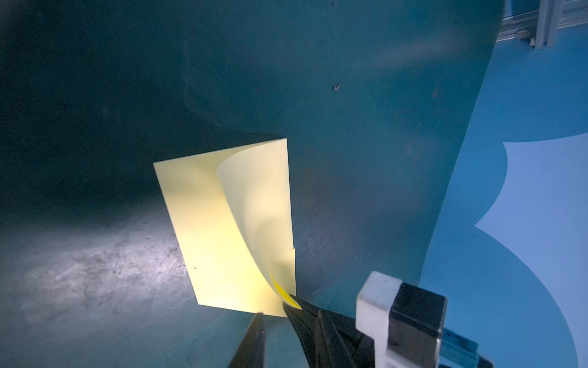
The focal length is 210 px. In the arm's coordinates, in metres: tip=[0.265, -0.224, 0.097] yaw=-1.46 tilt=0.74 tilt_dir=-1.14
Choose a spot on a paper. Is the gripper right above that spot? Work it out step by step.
Paper: pixel (242, 246)
Going straight down, the gripper lands at: (214, 241)
Error right in the image ~ 0.023 m
Error up in the image ~ -0.012 m
Image right, in the arm's axes = (cos(yaw), sin(yaw)) = (cos(-1.46), sin(-1.46)) = (0.111, -0.994)
Image up, in the arm's axes = (-sin(yaw), cos(yaw)) = (0.994, 0.111)
Move = error right * image right + error up * image up = 0.023 * (0.111, -0.994) + (-0.012) * (0.994, 0.111) = (-0.009, -0.024) m
New position = tip + move = (0.265, -0.224) + (-0.009, -0.024) = (0.256, -0.248) m
Distance to move = sqrt((-0.009)**2 + (-0.024)**2) = 0.026 m
Lined up (within 0.02 m)? 0.026 >= 0.02, so no
